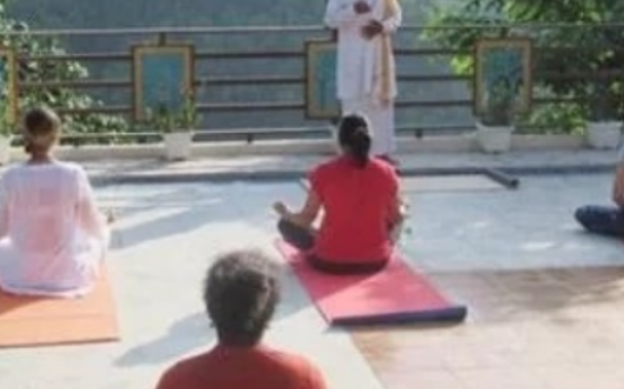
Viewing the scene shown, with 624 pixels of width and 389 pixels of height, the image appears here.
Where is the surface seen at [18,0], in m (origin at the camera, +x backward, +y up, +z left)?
(-23.97, 3.47, 5.27)

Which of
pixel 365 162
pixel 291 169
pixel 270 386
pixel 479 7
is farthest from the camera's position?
pixel 479 7

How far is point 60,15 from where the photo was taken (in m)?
24.2

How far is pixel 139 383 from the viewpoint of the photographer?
190 inches

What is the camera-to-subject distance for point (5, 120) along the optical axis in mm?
10275

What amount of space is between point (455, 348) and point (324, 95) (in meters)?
5.89

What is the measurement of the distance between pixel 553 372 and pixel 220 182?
494 cm

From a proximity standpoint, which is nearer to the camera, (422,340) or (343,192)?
(422,340)

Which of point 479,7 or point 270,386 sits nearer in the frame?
point 270,386

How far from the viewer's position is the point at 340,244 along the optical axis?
641 cm

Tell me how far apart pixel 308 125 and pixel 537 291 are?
5354 millimetres

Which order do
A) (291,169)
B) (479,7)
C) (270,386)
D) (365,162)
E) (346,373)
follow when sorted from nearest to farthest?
(270,386), (346,373), (365,162), (291,169), (479,7)

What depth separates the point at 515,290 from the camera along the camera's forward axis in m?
6.24

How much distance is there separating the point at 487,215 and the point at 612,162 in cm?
251

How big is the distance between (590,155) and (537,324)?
17.5ft

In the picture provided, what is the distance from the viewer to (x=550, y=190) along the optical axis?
9.19 meters

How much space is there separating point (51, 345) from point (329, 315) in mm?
1166

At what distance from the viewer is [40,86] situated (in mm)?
10931

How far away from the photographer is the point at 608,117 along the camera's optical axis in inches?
472

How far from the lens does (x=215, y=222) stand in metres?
8.05

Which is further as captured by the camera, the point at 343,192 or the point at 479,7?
the point at 479,7

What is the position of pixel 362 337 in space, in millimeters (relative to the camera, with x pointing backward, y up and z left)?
(-5412, -570, -200)

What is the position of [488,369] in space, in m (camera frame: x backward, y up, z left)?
(-4.98, -0.64, -0.64)
